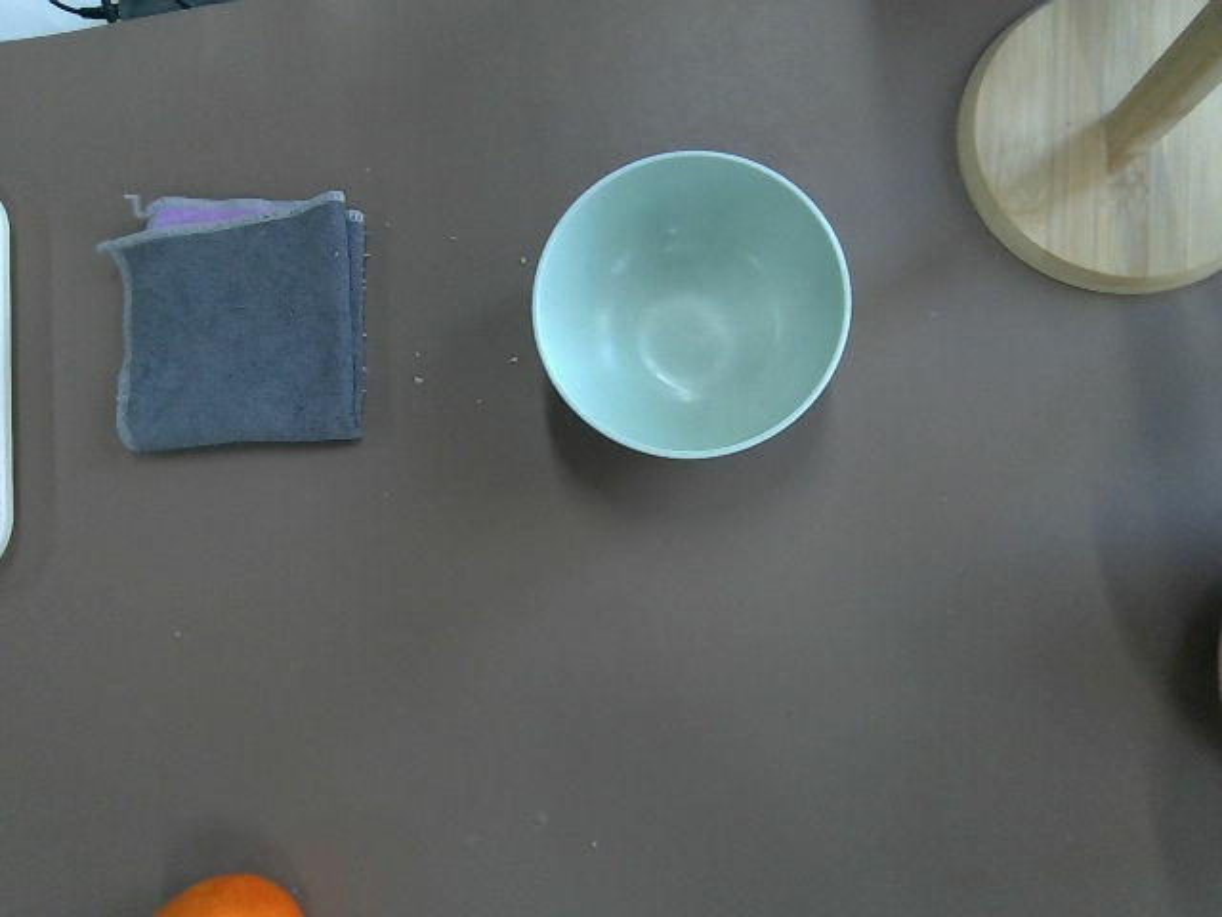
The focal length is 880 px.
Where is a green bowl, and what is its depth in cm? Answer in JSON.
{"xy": [694, 297], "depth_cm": 42.1}
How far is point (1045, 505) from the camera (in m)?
0.401
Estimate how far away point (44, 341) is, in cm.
46.9
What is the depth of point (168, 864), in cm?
42.8
